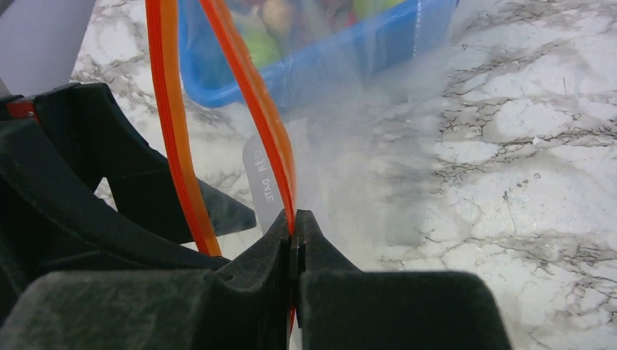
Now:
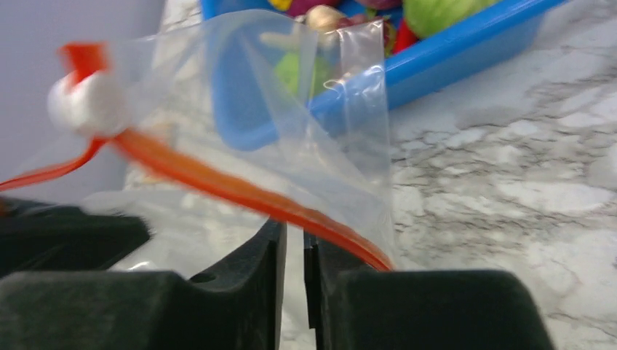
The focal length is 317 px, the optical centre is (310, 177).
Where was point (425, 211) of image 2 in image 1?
[369, 171]
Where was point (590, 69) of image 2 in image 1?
[479, 61]
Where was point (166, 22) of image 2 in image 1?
[101, 6]
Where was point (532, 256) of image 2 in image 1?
[450, 197]
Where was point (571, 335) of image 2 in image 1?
[479, 251]
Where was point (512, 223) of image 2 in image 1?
[435, 174]
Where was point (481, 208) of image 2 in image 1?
[412, 164]
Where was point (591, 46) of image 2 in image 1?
[479, 45]
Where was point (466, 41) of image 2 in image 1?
[406, 17]
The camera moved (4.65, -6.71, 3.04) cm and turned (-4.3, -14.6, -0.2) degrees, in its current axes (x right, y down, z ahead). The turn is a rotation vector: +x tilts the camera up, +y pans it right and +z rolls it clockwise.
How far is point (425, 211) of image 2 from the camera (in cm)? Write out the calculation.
In image 1: (369, 171)
Lens distortion: small
With the camera's turn undone = (369, 171) rotated by (4.3, 14.6, 0.2) degrees = (459, 146)
Shift in y = 146 - 211 = -65 px
Pixels from centre = 146 - 177 = -31 px
Depth = (focal length * move down - pixels from centre * move ahead) / shift = (317 * (-6.71) - (-31) * 3.04) / (-65) = (-2127.07 - (-94.24)) / (-65) = -2032.83 / (-65) = 31.3 cm
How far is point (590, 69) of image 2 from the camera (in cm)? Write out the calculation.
In image 1: (479, 61)
Lens distortion: small
With the camera's turn undone = (479, 61) rotated by (4.3, 14.6, 0.2) degrees = (612, 7)
Shift in y = 7 - 69 = -62 px
Pixels from centre = 7 - 177 = -170 px
Depth = (focal length * move down - pixels from centre * move ahead) / shift = (317 * (-6.71) - (-170) * 3.04) / (-62) = (-2127.07 - (-516.8)) / (-62) = -1610.27 / (-62) = 26.0 cm
